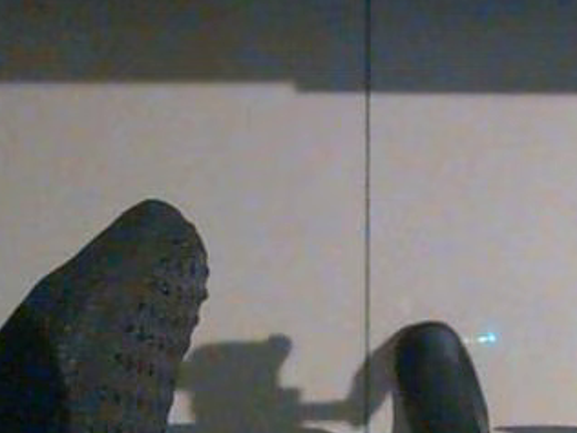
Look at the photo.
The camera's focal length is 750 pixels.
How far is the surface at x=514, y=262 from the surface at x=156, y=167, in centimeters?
32.8 cm.

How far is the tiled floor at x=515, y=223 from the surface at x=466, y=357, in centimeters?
12.2 cm.

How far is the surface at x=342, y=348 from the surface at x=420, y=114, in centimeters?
21.5 cm.

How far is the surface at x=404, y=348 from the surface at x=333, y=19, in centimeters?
29.6 cm.

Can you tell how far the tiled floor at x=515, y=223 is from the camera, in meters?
0.622 m.

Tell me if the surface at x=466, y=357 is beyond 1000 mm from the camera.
No.

